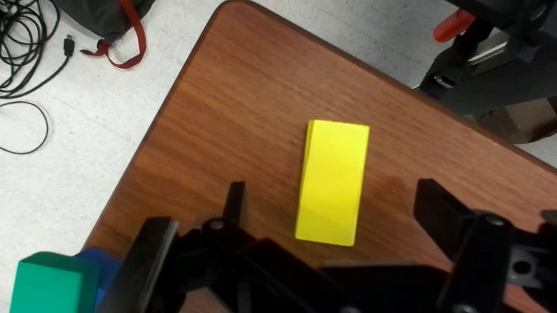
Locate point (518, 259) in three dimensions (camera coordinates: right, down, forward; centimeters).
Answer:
(8.5, 3.7, 11.3)

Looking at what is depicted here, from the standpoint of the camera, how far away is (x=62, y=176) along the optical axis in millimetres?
951

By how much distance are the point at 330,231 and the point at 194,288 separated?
76 mm

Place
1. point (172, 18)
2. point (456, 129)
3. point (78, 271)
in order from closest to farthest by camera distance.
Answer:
1. point (78, 271)
2. point (456, 129)
3. point (172, 18)

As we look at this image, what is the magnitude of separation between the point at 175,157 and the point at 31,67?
105.2 centimetres

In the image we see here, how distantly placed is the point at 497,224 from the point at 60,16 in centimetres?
118.4

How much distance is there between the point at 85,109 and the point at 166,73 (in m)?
0.263

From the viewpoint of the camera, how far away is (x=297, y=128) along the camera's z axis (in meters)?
0.178

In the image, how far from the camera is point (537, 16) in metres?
0.178

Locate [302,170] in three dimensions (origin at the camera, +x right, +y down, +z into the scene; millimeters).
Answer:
(13, 8, 178)

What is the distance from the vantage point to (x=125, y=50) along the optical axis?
0.938 m

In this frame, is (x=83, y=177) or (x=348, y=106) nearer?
(x=348, y=106)

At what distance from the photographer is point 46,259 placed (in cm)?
13.9

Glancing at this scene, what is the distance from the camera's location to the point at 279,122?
0.178 meters

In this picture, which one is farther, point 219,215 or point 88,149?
point 88,149

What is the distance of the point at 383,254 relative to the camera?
0.581ft

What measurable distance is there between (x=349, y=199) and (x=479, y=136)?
82 mm

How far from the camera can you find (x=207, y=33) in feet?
0.586

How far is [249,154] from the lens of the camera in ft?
0.587

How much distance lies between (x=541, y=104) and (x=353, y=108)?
0.851 m

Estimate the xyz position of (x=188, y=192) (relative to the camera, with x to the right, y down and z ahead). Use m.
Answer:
(-0.051, 0.021, 0.180)

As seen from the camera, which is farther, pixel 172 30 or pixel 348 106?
pixel 172 30

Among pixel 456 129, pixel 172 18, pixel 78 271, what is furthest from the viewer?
pixel 172 18
